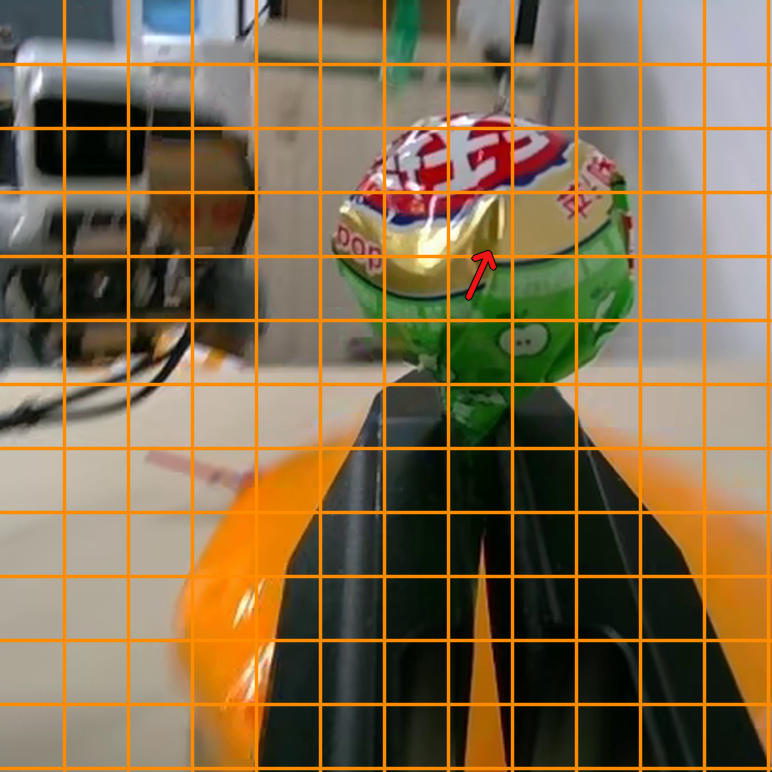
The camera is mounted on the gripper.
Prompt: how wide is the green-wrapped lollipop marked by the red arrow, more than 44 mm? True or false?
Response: False.

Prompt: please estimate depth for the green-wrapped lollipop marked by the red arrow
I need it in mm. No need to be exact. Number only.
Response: 67

